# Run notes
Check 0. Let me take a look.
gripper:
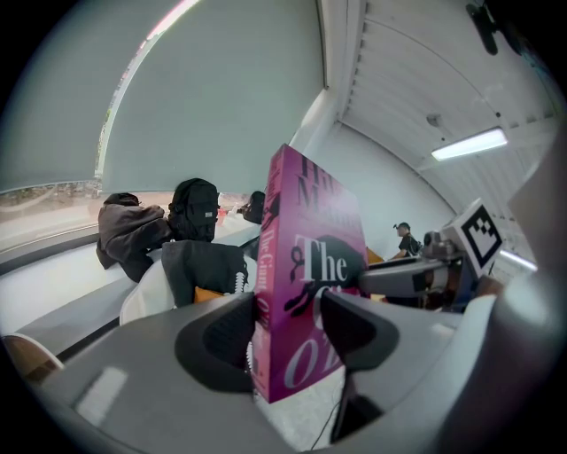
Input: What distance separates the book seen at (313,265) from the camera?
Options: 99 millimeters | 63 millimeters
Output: 99 millimeters
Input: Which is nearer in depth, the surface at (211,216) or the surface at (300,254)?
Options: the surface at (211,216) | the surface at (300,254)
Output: the surface at (300,254)
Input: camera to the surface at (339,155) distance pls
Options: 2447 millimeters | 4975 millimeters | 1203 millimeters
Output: 2447 millimeters
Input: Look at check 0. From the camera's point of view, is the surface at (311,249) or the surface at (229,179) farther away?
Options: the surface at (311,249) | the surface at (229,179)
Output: the surface at (229,179)
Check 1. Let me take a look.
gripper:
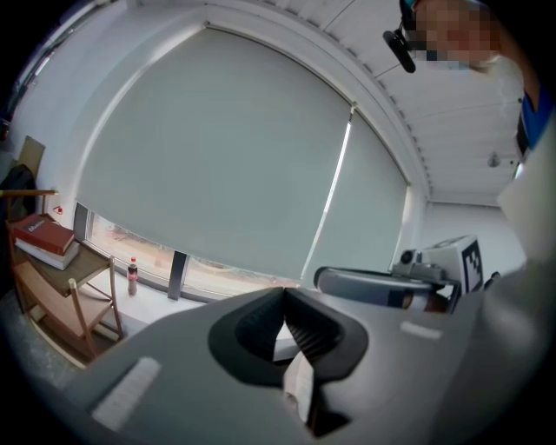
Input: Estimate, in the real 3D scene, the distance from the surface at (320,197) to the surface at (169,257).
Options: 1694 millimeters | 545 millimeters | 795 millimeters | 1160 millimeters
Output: 1160 millimeters
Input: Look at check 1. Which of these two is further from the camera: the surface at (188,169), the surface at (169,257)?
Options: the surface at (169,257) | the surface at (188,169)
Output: the surface at (169,257)
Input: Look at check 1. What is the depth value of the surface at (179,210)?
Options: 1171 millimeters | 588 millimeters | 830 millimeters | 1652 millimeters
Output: 588 millimeters
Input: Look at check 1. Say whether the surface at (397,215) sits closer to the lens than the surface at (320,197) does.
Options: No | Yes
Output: No
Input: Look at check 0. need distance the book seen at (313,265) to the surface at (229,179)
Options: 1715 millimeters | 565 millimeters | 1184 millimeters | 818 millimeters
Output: 1184 millimeters
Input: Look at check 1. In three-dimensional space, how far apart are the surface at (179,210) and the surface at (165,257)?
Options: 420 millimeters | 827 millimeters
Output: 420 millimeters
